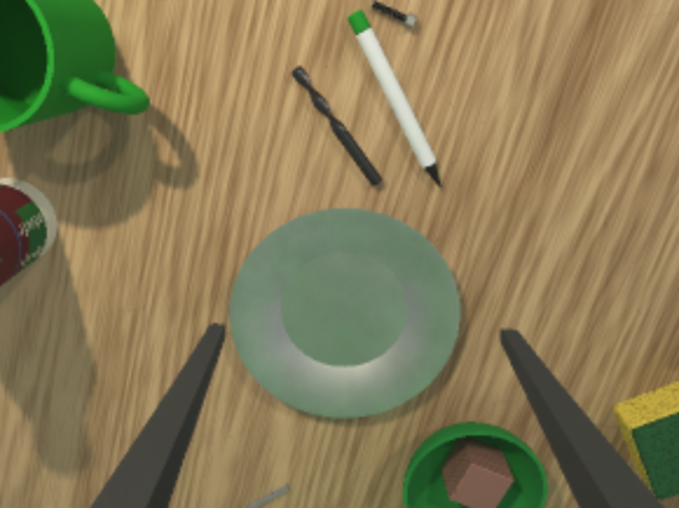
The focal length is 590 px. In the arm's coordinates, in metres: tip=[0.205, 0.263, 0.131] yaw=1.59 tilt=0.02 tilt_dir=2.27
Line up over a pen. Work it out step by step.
Pen: pixel (394, 92)
Where the gripper would land: (344, 169)
Offset right in the picture: about 0.029 m
Offset up in the picture: about 0.049 m
Picture right, in the arm's axes = (cos(yaw), sin(yaw)) = (cos(1.59), sin(1.59)) = (-0.019, 1.000)
Picture up, in the arm's axes = (-sin(yaw), cos(yaw)) = (-1.000, -0.019)
Move = offset right * picture right + offset up * picture up = 0.029 * (-0.019, 1.000) + 0.049 * (-1.000, -0.019) = (-0.050, 0.028) m
Goal = tip + move = (0.205, 0.263) + (-0.050, 0.028) = (0.155, 0.291) m
Length of the move = sqrt((-0.050)^2 + 0.028^2) = 0.057 m
Lined up already (within 0.02 m)? 0.057 >= 0.02, so no
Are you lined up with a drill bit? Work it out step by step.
Drill bit: pixel (338, 127)
Where the gripper would land: (344, 169)
Offset right in the picture: about -0.004 m
Offset up in the picture: about 0.028 m
Picture right, in the arm's axes = (cos(yaw), sin(yaw)) = (cos(1.59), sin(1.59)) = (-0.019, 1.000)
Picture up, in the arm's axes = (-sin(yaw), cos(yaw)) = (-1.000, -0.019)
Move = offset right * picture right + offset up * picture up = -0.004 * (-0.019, 1.000) + 0.028 * (-1.000, -0.019) = (-0.028, -0.005) m
Goal = tip + move = (0.205, 0.263) + (-0.028, -0.005) = (0.177, 0.258) m
Length of the move = sqrt((-0.028)^2 + (-0.005)^2) = 0.028 m
Lined up (within 0.02 m)? 0.028 >= 0.02, so no
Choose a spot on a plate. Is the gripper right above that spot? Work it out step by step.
Plate: pixel (345, 312)
Where the gripper would land: (344, 169)
Offset right in the picture: about 0.002 m
Offset up in the picture: about -0.098 m
Picture right, in the arm's axes = (cos(yaw), sin(yaw)) = (cos(1.59), sin(1.59)) = (-0.019, 1.000)
Picture up, in the arm's axes = (-sin(yaw), cos(yaw)) = (-1.000, -0.019)
Move = offset right * picture right + offset up * picture up = 0.002 * (-0.019, 1.000) + (-0.098) * (-1.000, -0.019) = (0.098, 0.004) m
Goal = tip + move = (0.205, 0.263) + (0.098, 0.004) = (0.303, 0.267) m
Length of the move = sqrt(0.098^2 + 0.004^2) = 0.098 m
Lined up (within 0.02 m)? 0.098 >= 0.02, so no
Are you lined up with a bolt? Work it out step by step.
Bolt: pixel (396, 15)
Where the gripper would land: (344, 169)
Offset right in the picture: about 0.029 m
Offset up in the picture: about 0.093 m
Picture right, in the arm's axes = (cos(yaw), sin(yaw)) = (cos(1.59), sin(1.59)) = (-0.019, 1.000)
Picture up, in the arm's axes = (-sin(yaw), cos(yaw)) = (-1.000, -0.019)
Move = offset right * picture right + offset up * picture up = 0.029 * (-0.019, 1.000) + 0.093 * (-1.000, -0.019) = (-0.094, 0.027) m
Goal = tip + move = (0.205, 0.263) + (-0.094, 0.027) = (0.111, 0.290) m
Length of the move = sqrt((-0.094)^2 + 0.027^2) = 0.098 m
Lined up (within 0.02 m)? 0.098 >= 0.02, so no
